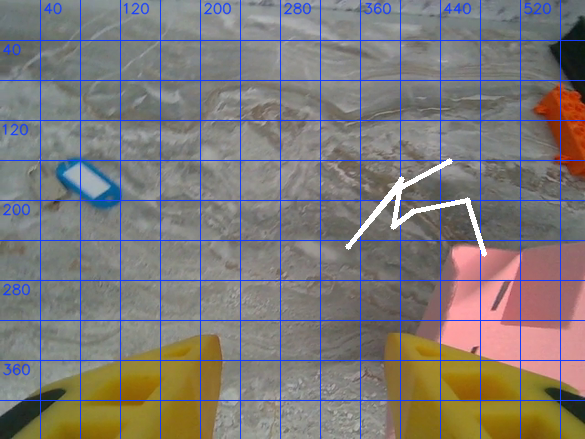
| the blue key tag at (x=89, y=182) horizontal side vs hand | Left. |
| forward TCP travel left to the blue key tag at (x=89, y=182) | 16.5 centimetres. |
